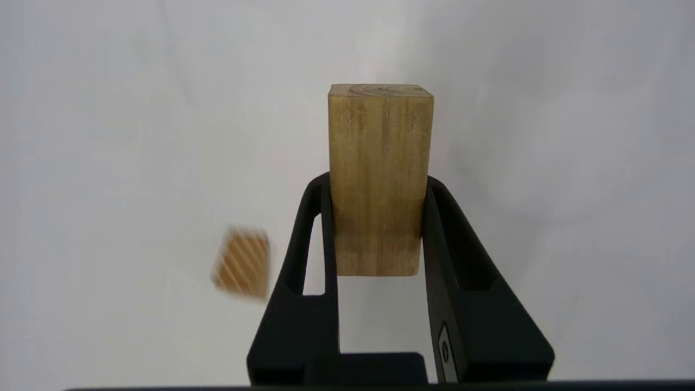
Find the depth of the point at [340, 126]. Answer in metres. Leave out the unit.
0.100
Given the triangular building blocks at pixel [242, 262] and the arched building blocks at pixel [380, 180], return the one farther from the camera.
triangular building blocks
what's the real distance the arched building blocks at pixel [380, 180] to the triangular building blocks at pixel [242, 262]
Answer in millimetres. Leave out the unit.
148
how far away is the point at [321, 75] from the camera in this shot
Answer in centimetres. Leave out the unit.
18.2
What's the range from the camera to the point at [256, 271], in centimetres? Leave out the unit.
22.4
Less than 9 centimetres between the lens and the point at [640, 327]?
nope
